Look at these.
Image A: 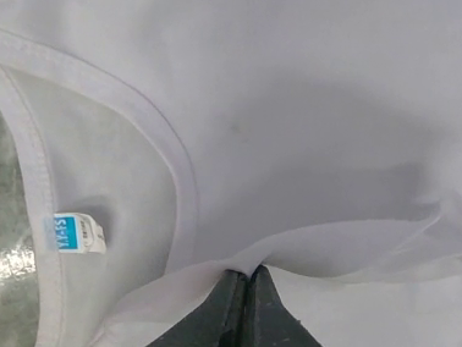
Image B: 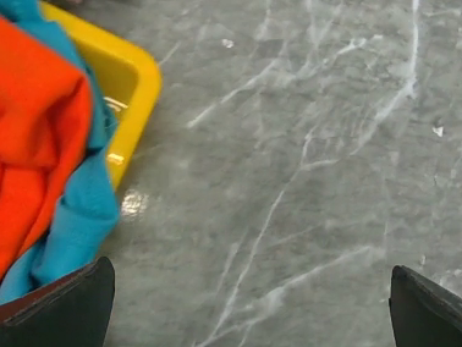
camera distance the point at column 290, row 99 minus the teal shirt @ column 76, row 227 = 11.8 centimeters
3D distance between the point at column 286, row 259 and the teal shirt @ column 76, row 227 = 15.3 centimeters
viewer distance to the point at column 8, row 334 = 9.2 centimeters
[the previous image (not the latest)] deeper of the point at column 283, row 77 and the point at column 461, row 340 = the point at column 461, row 340
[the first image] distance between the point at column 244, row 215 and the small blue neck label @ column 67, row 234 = 9.6 centimeters
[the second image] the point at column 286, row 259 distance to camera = 32.9 centimeters
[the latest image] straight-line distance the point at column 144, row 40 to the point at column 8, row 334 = 26.9 centimeters
